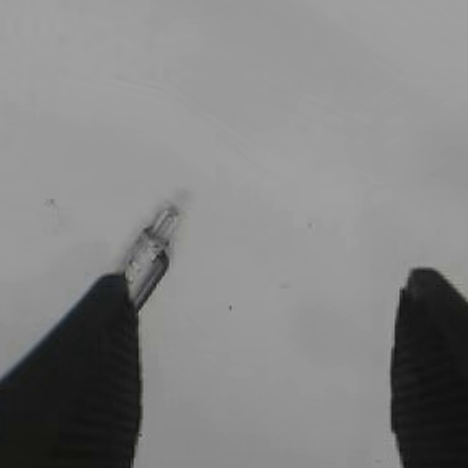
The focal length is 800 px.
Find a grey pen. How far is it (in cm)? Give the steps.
Position in the image: (145, 263)
Edges: (135, 243), (168, 266)
Span in pixels = √((168 - 135)² + (266 - 243)²) = 40 px
True span ≈ 1.6 cm
Distance = focal length · true span / span in pixels = 800 · 1.6 / 40 = 32.0 cm
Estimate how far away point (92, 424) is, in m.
0.09
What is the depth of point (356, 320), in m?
0.32
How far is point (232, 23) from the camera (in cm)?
30.1
